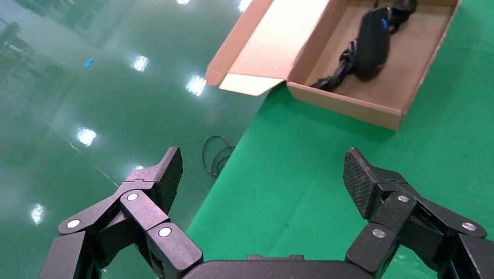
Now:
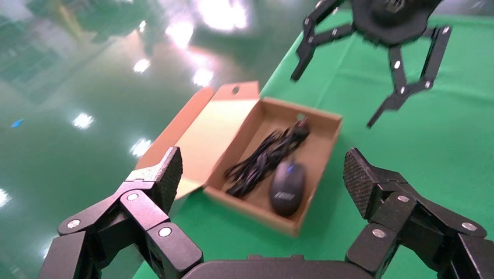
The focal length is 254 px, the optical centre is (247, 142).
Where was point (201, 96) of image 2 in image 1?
out of view
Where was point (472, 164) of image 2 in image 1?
out of view
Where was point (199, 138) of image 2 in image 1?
[273, 32]
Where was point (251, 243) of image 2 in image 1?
[342, 139]
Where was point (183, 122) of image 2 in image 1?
[253, 18]
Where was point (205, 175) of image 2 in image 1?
[285, 70]
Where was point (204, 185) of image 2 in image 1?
[285, 80]
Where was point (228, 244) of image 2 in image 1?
[315, 140]
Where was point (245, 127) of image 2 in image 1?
[329, 11]
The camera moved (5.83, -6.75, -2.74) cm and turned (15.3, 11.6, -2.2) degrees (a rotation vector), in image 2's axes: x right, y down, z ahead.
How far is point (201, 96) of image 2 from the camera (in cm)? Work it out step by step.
In image 1: out of view, so can't triangulate
Depth by eye ≈ 63.8 cm
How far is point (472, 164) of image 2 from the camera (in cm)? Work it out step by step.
In image 1: out of view, so can't triangulate
Depth by eye ≈ 43.7 cm
